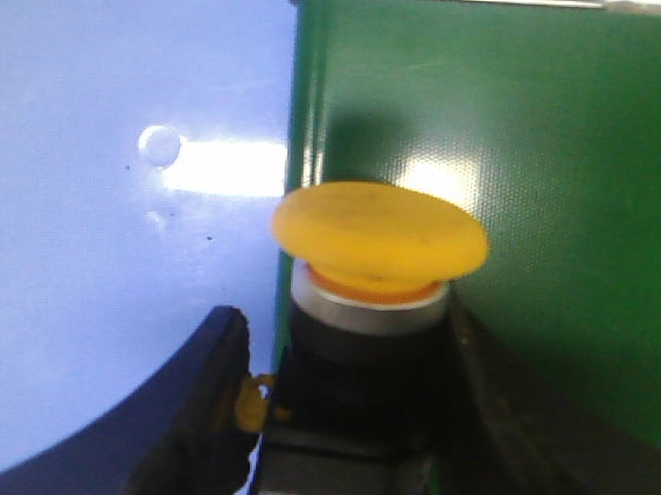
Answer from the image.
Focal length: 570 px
In the real scene, the spot at pixel (5,476) and the spot at pixel (11,305) are separated by seventeen centimetres, point to point.
The estimated depth of the spot at pixel (489,176) from the camera is fourteen centimetres.
The distance between the camera and the spot at pixel (589,389) comes out to fifteen centimetres.
Comparing how far the spot at pixel (5,476) and the spot at pixel (218,272) are from the camera, the nearer is the spot at pixel (5,476).
